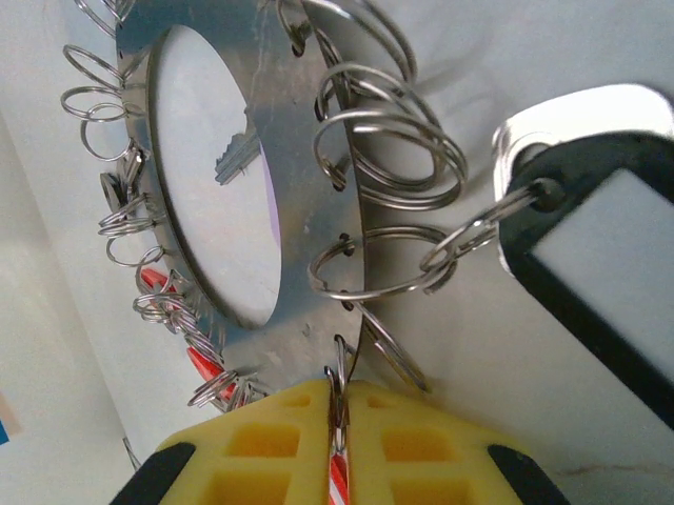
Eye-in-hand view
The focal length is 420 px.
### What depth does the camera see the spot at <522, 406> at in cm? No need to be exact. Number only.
7

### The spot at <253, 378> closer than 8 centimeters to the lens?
nope

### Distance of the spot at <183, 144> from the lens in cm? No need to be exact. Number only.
13

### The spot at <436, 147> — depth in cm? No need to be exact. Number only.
6

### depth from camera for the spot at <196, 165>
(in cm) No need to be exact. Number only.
13

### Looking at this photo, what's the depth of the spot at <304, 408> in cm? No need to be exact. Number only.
8

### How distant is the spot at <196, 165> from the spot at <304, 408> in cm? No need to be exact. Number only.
9

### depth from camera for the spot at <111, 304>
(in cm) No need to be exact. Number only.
34

